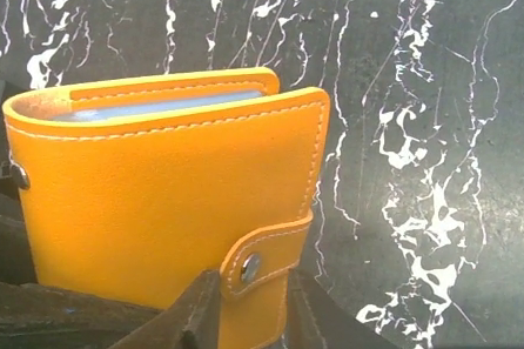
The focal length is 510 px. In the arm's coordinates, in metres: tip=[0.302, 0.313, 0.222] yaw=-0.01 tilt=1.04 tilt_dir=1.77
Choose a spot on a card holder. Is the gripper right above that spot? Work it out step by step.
Card holder: pixel (167, 162)
Spot straight below the gripper: (260, 280)
Error right in the image ≈ -0.006 m
Error up in the image ≈ 0.027 m
Image right, in the arm's axes = (cos(yaw), sin(yaw)) = (cos(-0.01), sin(-0.01)) = (1.000, -0.010)
Image up, in the arm's axes = (-sin(yaw), cos(yaw)) = (0.010, 1.000)
Move = error right × image right + error up × image up = -0.006 × (1.000, -0.010) + 0.027 × (0.010, 1.000) = (-0.006, 0.027) m
New position = tip + move = (0.302, 0.313) + (-0.006, 0.027) = (0.296, 0.340) m
Length of the move = √((-0.006)² + 0.027²) = 0.028 m
Lined up (within 0.02 m)? 0.028 ≥ 0.02, so no
